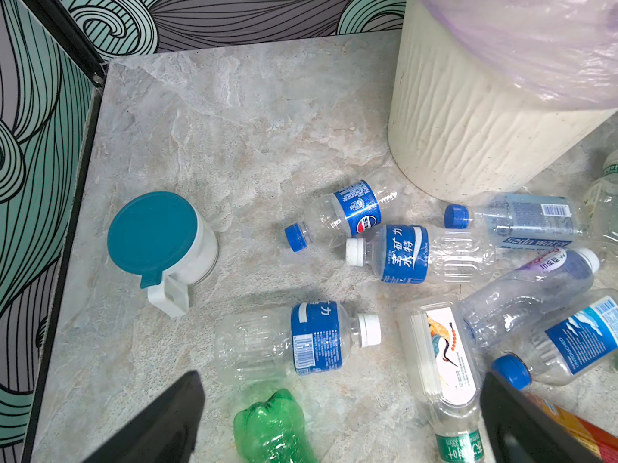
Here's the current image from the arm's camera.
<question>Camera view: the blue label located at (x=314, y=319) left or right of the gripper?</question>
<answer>Left.</answer>
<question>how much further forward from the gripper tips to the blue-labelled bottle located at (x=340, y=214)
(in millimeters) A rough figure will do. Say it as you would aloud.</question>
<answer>Two hundred forty-three millimetres.</answer>
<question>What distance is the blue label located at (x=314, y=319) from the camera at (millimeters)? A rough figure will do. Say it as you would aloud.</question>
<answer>Two hundred eighty-three millimetres.</answer>
